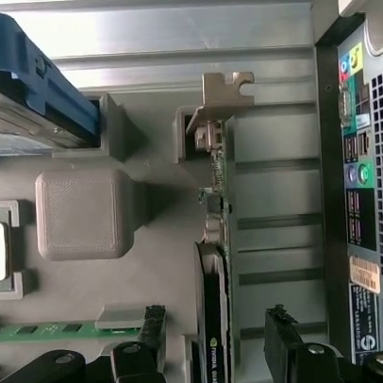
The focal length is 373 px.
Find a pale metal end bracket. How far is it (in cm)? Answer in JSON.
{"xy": [220, 100], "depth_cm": 13.6}
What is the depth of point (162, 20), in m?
0.259
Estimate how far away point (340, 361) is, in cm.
10.0
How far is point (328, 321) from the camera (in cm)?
25.4
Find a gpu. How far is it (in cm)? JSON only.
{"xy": [215, 257], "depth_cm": 18.7}
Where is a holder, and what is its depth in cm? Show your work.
Position in the image: (83, 213)
Edge pixels: (36, 216), (133, 213)
Apparent span = sqrt((133 - 36)^2 + (216 - 213)^2) = 97 px
Actual span ≈ 3.0 cm
Depth = focal length * actual span / apparent span = 373 * 3.0 / 97 = 11.5 cm
